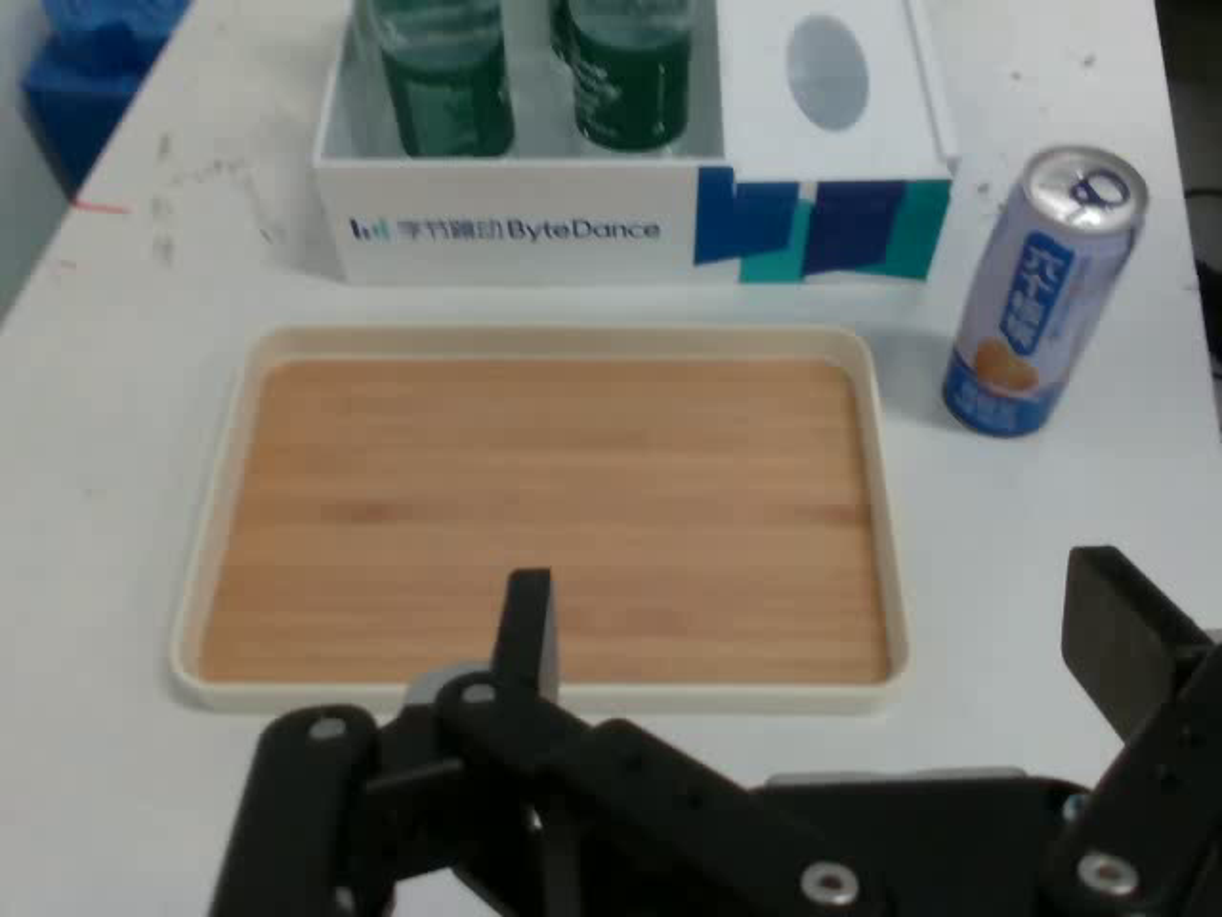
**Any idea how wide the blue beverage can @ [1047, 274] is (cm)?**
5.3

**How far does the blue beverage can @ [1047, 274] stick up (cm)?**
13.2

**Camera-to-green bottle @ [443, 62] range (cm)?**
53.7

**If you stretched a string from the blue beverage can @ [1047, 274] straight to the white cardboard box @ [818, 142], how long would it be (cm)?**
14.0

